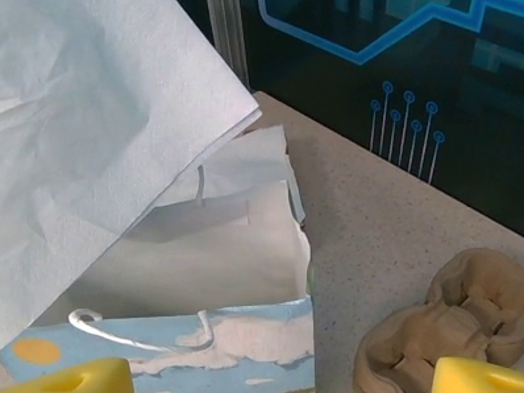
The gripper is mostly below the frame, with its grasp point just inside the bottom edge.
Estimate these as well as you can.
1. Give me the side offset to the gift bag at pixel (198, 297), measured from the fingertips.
left by 3.0 in
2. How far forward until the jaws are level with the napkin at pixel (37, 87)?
6.3 in
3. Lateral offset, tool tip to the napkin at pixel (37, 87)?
left by 4.3 in
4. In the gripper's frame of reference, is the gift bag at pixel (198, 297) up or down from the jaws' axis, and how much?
down by 9.2 in
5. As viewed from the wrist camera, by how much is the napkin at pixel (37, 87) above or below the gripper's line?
up by 0.5 in
